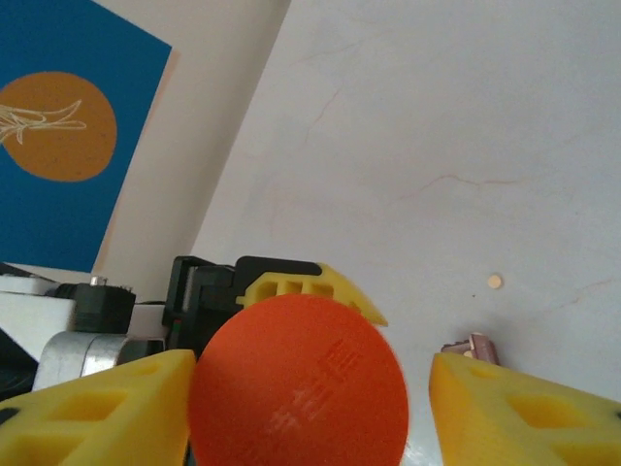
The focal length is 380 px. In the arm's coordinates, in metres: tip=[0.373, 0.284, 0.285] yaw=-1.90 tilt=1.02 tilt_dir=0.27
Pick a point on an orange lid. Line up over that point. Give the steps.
Orange lid: pixel (298, 385)
Going straight down, the gripper lands at: (314, 369)
Error right in the image ≈ 0.005 m (as if seen from straight overhead; perspective puts the point's pixel left of the landing spot)
Error up in the image ≈ -0.003 m
Image right, in the arm's axes = (cos(yaw), sin(yaw)) = (cos(-1.90), sin(-1.90)) = (-0.323, -0.946)
Image up, in the arm's axes = (-sin(yaw), cos(yaw)) = (0.946, -0.323)
Move = error right * image right + error up * image up = 0.005 * (-0.323, -0.946) + (-0.003) * (0.946, -0.323) = (-0.004, -0.004) m
Goal = tip + move = (0.373, 0.284) + (-0.004, -0.004) = (0.369, 0.280) m
Length of the move = sqrt((-0.004)^2 + (-0.004)^2) = 0.006 m
Already lined up (within 0.02 m)? 0.006 < 0.02, so yes
